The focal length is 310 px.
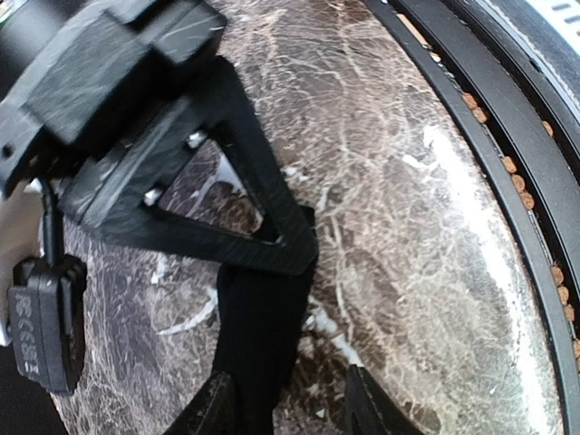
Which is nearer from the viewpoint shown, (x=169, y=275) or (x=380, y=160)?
(x=380, y=160)

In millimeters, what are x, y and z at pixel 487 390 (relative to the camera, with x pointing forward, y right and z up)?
(90, 79, -66)

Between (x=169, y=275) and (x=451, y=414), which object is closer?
(x=451, y=414)

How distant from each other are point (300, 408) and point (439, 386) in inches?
2.35

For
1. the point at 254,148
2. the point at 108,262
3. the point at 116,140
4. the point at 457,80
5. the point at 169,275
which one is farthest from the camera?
the point at 108,262

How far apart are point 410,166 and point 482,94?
0.05 metres

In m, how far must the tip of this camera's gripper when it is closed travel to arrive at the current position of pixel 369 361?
0.04

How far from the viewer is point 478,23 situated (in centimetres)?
12.2

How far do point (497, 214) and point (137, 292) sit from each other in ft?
0.63

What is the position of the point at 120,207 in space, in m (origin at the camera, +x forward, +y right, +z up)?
(0.079, -0.045, 0.003)

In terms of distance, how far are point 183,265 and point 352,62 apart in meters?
0.14

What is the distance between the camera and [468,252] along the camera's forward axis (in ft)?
0.35

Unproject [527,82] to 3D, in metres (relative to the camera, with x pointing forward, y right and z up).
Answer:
(0.107, 0.118, 0.066)

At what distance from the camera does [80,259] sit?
10.4 cm

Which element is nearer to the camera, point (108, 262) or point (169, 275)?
point (169, 275)

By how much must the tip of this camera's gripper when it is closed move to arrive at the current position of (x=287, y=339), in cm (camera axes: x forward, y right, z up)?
(3.0, 0.0, 0.4)

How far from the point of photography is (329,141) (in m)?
0.14

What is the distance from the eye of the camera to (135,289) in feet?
0.57

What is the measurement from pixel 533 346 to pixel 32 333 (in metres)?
0.18

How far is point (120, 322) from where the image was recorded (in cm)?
17.3

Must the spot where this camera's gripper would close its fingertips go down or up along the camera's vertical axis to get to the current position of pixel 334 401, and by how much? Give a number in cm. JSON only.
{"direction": "down", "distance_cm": 2.2}

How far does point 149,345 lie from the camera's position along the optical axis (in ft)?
0.52

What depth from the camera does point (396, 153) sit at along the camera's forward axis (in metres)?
0.13

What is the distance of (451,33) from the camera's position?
128 mm

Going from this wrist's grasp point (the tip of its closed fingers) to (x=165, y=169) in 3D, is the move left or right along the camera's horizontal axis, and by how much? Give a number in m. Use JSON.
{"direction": "left", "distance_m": 0.036}

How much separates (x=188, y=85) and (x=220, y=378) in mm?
85

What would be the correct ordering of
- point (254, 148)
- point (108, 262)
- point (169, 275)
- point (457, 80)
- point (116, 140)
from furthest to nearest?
1. point (108, 262)
2. point (169, 275)
3. point (457, 80)
4. point (254, 148)
5. point (116, 140)
